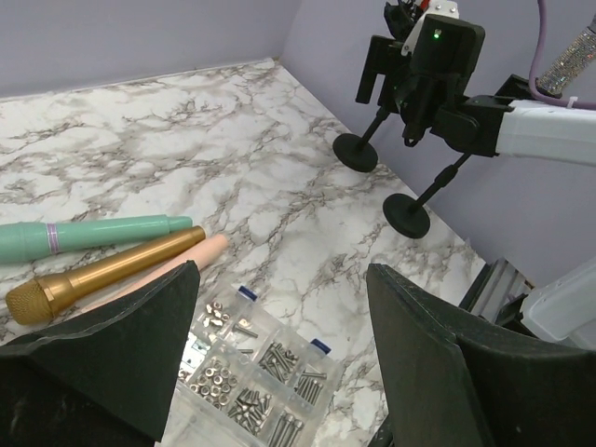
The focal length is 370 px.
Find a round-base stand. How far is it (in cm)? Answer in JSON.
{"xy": [411, 223], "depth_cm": 74.5}
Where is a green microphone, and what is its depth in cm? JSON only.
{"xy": [25, 241], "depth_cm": 40.1}
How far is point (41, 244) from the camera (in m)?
0.41
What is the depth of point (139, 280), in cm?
46.0
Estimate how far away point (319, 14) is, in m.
0.85
